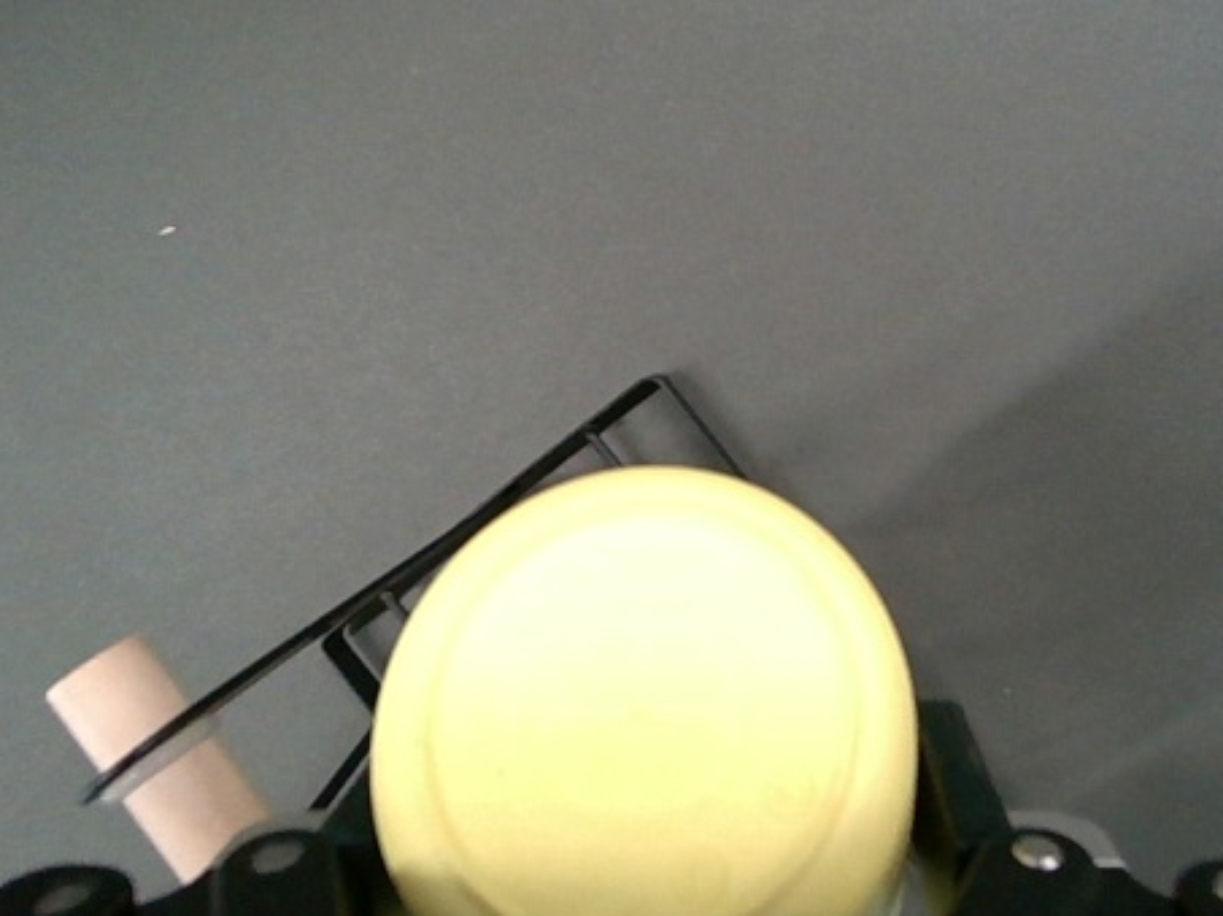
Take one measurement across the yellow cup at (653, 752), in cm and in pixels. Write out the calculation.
Real span ~ 6.2 cm
Edge pixels: (373, 752), (916, 752)
Span in pixels = 916 - 373 = 543 px
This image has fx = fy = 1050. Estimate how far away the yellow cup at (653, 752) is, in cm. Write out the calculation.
Depth = focal length * real span / span in pixels = 1050 * 6.2 / 543 = 12.0 cm
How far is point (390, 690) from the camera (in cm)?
12.1
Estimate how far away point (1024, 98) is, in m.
0.301
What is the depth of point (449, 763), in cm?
11.3
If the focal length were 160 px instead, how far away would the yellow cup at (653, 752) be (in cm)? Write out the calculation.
Depth = focal length * real span / span in pixels = 160 * 6.2 / 543 = 1.8 cm
